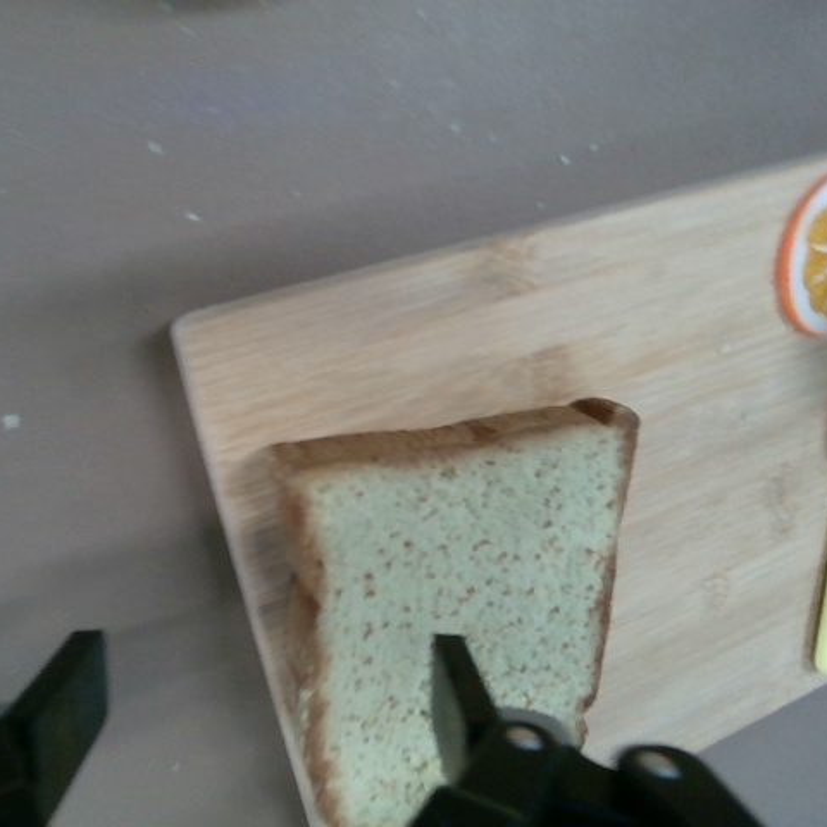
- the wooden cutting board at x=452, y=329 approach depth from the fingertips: 4.3 cm
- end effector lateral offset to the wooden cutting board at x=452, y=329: 5.1 cm to the right
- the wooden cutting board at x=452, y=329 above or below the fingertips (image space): above
